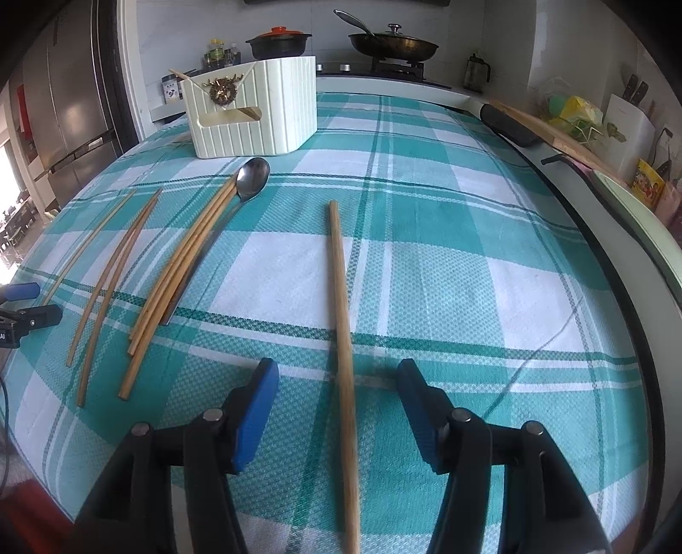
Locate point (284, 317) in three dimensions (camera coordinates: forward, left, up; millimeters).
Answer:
(143, 29, -13)

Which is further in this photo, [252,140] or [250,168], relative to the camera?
[252,140]

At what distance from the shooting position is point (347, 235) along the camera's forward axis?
0.609ft

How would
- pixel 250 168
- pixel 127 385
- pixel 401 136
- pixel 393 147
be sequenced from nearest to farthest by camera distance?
pixel 127 385
pixel 250 168
pixel 393 147
pixel 401 136

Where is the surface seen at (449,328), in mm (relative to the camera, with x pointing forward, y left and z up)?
(138, -64, -19)

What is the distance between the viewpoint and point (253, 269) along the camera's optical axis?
0.166 metres

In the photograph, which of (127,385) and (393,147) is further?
(393,147)

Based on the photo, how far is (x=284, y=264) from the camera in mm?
168

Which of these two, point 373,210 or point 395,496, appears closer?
point 395,496

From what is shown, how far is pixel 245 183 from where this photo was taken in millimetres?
219

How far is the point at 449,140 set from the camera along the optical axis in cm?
34.1

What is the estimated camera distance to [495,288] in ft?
0.510

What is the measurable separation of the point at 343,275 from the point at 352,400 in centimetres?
7.7

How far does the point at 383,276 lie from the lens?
0.531 ft

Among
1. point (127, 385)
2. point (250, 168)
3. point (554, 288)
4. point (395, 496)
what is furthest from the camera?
point (250, 168)

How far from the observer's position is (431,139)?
0.335 meters

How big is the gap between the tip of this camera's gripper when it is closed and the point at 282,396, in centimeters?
3.2

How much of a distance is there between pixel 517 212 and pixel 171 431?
31.5 cm

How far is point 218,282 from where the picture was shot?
0.521ft

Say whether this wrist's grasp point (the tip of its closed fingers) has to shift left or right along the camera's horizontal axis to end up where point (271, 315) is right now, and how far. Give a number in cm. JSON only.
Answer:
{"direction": "left", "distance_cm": 3.7}

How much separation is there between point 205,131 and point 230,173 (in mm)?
91

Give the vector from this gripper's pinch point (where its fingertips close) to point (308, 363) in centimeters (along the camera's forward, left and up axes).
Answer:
(-0.3, 1.5, 0.2)

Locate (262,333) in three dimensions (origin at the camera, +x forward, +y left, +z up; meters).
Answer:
(0.136, 0.040, -0.021)

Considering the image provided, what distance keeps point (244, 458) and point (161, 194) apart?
0.995ft

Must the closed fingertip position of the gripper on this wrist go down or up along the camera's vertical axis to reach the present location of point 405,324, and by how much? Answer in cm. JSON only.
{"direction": "up", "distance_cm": 2.0}

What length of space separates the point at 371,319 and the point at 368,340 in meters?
0.013

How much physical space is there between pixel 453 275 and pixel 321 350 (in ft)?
0.329
